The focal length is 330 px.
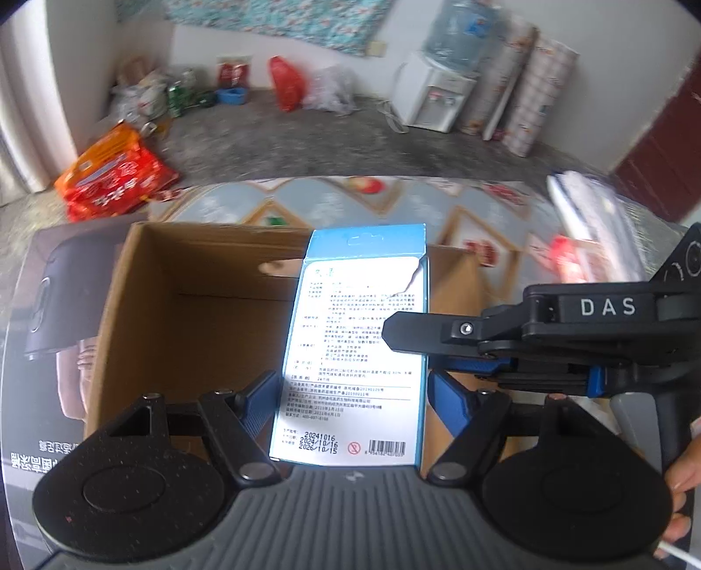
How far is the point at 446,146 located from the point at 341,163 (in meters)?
0.603

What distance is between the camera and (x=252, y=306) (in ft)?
1.004

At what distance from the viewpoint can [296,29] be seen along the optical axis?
3.491 ft

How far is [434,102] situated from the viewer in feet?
4.317

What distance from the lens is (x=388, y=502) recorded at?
2.04 inches

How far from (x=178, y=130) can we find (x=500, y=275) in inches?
50.90

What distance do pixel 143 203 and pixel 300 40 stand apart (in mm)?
998

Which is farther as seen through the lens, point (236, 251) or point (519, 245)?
point (519, 245)

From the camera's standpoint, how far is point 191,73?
1.068 metres

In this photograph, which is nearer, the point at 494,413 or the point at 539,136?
the point at 494,413

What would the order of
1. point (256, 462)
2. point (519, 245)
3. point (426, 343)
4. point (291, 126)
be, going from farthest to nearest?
point (291, 126), point (519, 245), point (426, 343), point (256, 462)

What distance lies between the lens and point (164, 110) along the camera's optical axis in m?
1.062

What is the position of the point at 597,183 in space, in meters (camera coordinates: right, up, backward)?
(0.564, 0.271, -0.566)

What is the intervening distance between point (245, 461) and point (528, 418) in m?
0.078

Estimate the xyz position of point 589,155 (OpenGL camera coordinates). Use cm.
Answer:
(188.7, 115.1, -191.8)

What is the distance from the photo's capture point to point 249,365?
11.09 inches

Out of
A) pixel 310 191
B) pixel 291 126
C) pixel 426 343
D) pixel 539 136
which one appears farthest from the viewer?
pixel 539 136

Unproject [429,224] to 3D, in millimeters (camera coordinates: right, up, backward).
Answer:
(103, 102, -430)

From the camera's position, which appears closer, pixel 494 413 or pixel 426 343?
pixel 494 413

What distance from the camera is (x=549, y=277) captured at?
45.5 centimetres

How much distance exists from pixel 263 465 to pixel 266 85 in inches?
66.27

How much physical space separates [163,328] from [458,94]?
5.148ft

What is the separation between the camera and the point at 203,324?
11.24 inches
